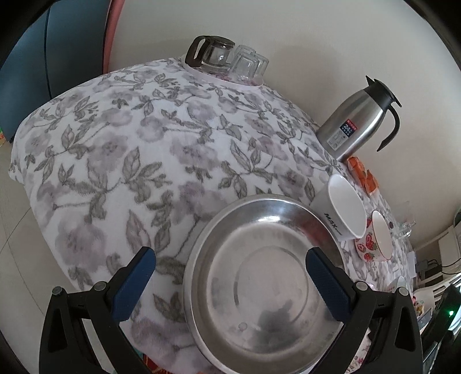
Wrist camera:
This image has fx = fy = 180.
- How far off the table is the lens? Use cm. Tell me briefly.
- The camera is 19.0 centimeters above the table.
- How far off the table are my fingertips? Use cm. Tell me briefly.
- To bring its tips level with the table, the hand must descend 6.9 centimeters.
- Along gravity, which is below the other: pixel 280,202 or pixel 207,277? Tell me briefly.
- The one that's lower is pixel 207,277.
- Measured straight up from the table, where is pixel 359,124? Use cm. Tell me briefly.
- Pixel 359,124 is 12.5 centimeters above the table.
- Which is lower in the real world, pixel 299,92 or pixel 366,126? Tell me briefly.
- The one that's lower is pixel 299,92.
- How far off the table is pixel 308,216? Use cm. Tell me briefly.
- Measured up from the table, pixel 308,216 is at 2.9 centimeters.
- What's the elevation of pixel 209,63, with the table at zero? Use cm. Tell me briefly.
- Measured up from the table, pixel 209,63 is at 2.6 centimeters.
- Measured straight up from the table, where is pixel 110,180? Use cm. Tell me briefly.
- Measured up from the table, pixel 110,180 is at 0.0 centimeters.
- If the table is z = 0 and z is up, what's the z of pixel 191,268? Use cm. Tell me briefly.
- Relative to the table, the height of pixel 191,268 is 3.2 centimeters.
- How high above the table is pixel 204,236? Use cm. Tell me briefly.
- Pixel 204,236 is 3.1 centimeters above the table.
